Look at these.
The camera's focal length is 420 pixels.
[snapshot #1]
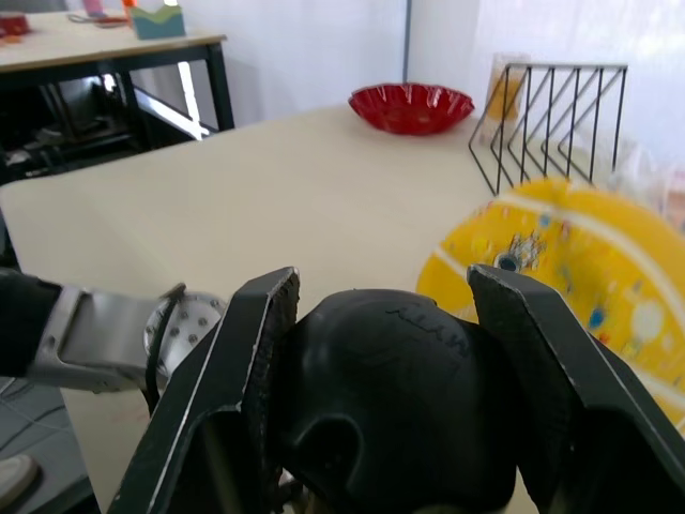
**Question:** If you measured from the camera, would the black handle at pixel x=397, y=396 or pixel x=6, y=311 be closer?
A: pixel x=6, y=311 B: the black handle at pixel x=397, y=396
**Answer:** B: the black handle at pixel x=397, y=396

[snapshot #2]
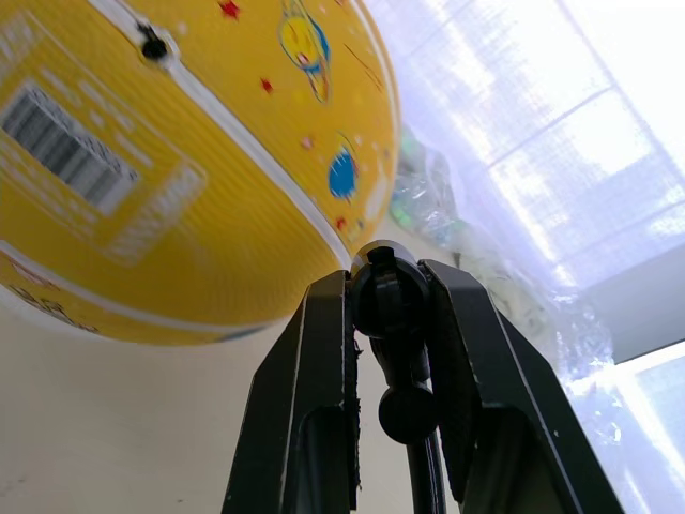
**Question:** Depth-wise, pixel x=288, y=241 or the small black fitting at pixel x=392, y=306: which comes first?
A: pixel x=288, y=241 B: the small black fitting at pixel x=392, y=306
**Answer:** B: the small black fitting at pixel x=392, y=306

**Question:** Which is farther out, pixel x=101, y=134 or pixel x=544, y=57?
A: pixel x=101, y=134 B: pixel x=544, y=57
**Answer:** B: pixel x=544, y=57

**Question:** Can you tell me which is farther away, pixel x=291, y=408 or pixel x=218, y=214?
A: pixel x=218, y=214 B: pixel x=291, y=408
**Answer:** A: pixel x=218, y=214

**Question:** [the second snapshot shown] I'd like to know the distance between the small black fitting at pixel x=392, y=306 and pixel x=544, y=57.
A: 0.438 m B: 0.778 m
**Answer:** B: 0.778 m

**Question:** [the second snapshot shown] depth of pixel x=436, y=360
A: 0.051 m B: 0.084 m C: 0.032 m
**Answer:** B: 0.084 m

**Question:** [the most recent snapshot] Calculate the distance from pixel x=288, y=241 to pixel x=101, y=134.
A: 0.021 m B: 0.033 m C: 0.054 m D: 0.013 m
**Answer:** C: 0.054 m

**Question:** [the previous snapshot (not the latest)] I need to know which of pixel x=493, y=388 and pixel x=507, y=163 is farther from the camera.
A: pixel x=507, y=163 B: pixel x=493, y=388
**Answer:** A: pixel x=507, y=163

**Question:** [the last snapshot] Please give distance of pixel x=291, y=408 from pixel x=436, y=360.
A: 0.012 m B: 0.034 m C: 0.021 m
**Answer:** B: 0.034 m

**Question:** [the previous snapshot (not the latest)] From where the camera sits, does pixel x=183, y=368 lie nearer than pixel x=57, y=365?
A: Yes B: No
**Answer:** A: Yes

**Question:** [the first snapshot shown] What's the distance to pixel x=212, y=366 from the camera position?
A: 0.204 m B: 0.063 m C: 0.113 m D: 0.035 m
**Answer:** B: 0.063 m

